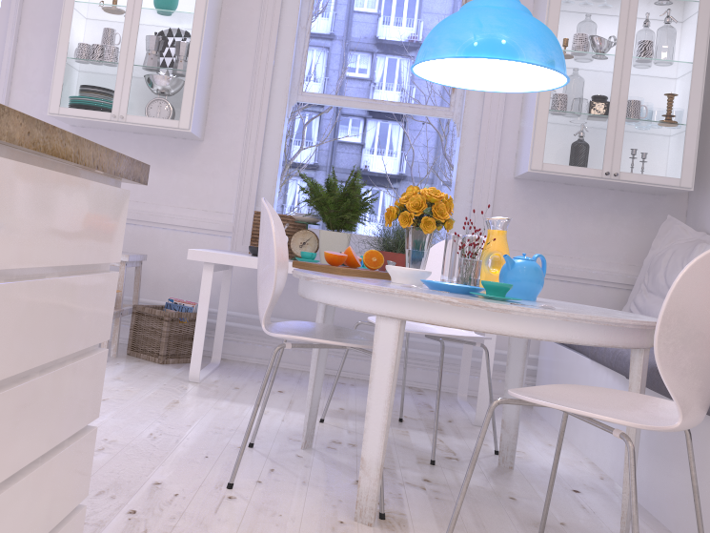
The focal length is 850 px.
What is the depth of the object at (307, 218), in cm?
450.1
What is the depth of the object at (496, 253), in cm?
289.6
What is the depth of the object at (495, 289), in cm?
240.7
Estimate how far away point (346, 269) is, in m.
2.921
